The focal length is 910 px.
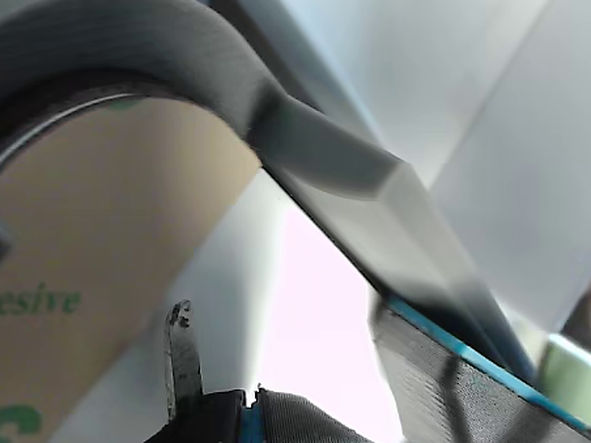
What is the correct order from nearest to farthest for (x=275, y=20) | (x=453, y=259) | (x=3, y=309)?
(x=3, y=309), (x=453, y=259), (x=275, y=20)

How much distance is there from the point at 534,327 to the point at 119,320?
9.26 inches

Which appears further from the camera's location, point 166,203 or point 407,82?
point 407,82

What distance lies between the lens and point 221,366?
128 millimetres

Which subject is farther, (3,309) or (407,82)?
(407,82)

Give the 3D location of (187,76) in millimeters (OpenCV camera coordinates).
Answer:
(-13, -17, 106)

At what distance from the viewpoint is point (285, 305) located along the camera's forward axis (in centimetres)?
13.2

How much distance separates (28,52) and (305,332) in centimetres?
6.8

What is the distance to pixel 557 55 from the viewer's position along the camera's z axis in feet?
1.107

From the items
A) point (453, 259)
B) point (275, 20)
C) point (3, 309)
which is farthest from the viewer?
point (275, 20)

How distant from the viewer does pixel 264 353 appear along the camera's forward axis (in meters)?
0.134

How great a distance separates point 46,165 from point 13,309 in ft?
0.056

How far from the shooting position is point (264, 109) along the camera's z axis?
11.8 cm

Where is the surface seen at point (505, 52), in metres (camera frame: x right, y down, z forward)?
(0.081, -0.066, 0.340)

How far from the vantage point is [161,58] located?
0.102m

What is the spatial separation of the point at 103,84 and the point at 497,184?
26.2 cm

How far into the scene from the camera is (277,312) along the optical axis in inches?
5.19

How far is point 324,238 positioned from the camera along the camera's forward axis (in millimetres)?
132

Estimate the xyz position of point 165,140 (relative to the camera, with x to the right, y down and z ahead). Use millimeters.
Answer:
(-14, -9, 99)

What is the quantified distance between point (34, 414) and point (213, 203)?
1.36 inches

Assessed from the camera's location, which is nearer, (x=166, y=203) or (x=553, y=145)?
(x=166, y=203)

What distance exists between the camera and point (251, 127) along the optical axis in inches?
4.61
